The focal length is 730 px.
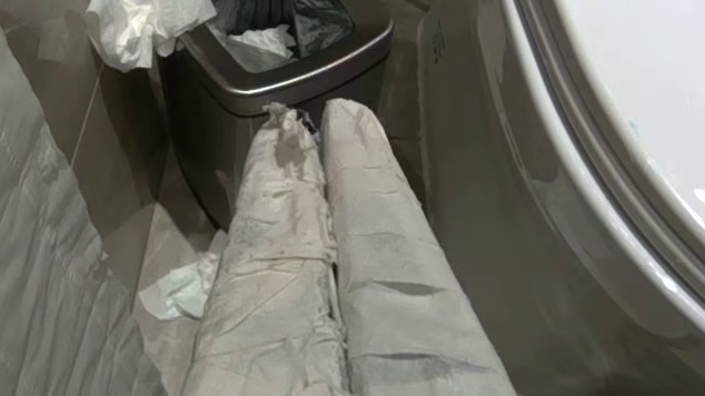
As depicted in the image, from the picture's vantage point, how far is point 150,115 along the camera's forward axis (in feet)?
2.509

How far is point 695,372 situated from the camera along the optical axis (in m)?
0.399

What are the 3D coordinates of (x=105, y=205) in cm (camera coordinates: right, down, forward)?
(-23.1, 0.7, 64.8)

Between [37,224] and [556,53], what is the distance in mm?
308

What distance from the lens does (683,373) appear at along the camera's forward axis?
41.0 cm

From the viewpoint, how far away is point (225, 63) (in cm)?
58.6

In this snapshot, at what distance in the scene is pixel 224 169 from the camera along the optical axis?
26.90 inches

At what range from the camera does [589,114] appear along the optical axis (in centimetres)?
41.0

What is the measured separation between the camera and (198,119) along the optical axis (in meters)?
0.643

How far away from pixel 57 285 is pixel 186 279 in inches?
20.77

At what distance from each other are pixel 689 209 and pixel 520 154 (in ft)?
0.374

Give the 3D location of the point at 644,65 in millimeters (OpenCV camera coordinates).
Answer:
(154, -72, 410)

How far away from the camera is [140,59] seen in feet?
1.922

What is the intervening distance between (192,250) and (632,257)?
1.754 ft

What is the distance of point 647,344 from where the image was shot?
41.9 centimetres

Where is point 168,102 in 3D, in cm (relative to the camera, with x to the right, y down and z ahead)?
(-17.9, -9.3, 67.9)
